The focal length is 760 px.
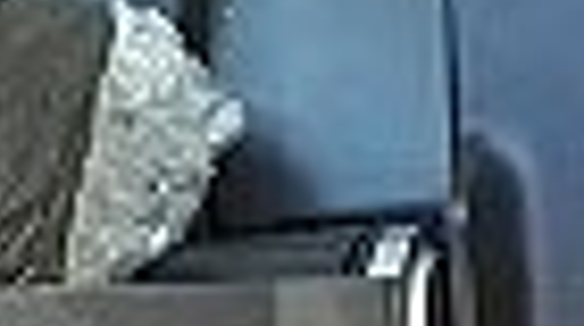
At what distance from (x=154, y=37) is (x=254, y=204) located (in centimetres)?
14.1

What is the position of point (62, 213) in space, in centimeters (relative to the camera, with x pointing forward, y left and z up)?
(33.0, 9.7, -2.2)

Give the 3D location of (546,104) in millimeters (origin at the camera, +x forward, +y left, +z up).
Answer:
(406, -140, 32)

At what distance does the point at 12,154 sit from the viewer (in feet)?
1.030

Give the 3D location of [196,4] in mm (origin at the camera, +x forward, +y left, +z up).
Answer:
(563, 69, 115)

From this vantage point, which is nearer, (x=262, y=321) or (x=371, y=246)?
(x=262, y=321)

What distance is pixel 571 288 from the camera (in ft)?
1.234

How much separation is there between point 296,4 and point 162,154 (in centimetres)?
19.0

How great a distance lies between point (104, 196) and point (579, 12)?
0.268 m

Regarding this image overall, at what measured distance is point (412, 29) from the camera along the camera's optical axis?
487mm

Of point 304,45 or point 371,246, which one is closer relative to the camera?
point 371,246

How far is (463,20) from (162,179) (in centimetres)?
19.5

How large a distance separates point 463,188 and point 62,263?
0.205 metres

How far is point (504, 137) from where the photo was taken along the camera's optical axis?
411 mm

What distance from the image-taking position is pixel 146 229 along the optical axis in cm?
38.7

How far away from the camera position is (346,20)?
1.697ft

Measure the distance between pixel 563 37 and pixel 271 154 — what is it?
202mm

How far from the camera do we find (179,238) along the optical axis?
0.421m

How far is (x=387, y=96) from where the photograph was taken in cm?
48.3

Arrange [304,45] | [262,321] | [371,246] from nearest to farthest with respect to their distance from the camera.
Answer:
[262,321] → [371,246] → [304,45]

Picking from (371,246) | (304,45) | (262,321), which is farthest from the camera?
(304,45)

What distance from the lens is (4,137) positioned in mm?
314
